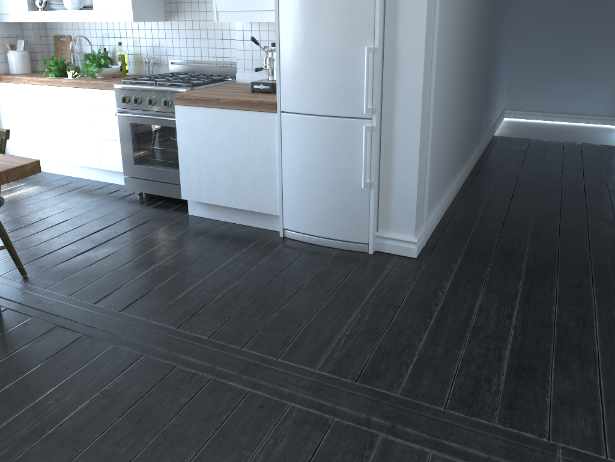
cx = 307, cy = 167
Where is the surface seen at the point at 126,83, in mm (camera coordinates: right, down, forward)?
(-1349, -624, 3940)

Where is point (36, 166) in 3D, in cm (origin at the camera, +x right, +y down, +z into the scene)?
(-129, -1, 251)

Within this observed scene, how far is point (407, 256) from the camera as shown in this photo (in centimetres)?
312

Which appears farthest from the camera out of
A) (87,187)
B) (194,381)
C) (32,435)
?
(87,187)

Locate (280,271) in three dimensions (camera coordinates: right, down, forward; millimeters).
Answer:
(-153, 577, 2961)

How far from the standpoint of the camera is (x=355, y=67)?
114 inches

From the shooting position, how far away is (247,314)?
8.29 feet

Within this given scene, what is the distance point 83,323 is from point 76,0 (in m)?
2.97

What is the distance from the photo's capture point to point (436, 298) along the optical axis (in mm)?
2660

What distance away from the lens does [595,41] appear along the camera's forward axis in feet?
21.6

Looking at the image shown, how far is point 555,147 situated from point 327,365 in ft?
14.6

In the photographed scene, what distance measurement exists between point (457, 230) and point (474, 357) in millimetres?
1386

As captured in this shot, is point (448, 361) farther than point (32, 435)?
Yes

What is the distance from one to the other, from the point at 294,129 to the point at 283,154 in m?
0.19

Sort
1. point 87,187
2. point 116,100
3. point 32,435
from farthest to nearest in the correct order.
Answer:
point 87,187 → point 116,100 → point 32,435

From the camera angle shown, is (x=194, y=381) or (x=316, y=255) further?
(x=316, y=255)

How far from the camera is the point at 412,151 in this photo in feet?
9.73

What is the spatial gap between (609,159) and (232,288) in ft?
13.8

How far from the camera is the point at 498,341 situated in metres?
2.30

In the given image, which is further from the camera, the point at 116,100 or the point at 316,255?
the point at 116,100

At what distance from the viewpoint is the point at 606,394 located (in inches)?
78.0

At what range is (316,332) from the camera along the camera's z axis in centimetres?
238

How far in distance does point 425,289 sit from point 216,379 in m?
1.20
